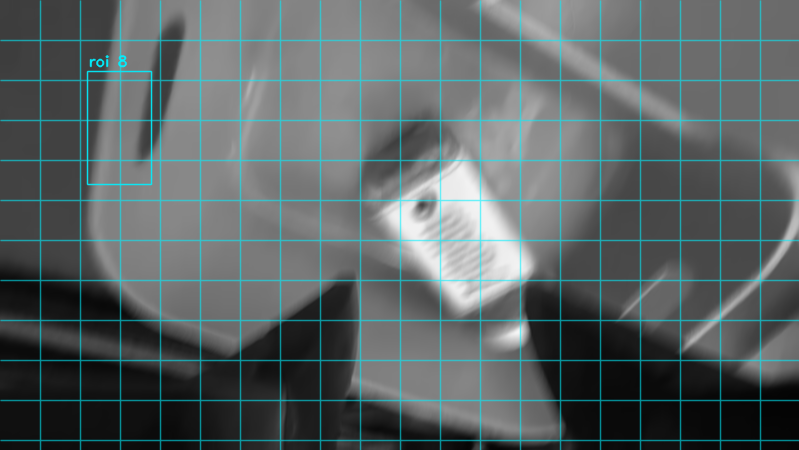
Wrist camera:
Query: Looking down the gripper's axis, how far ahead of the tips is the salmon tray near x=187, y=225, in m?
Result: 0.056 m
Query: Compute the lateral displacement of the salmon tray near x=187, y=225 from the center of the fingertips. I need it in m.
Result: 0.098 m to the left
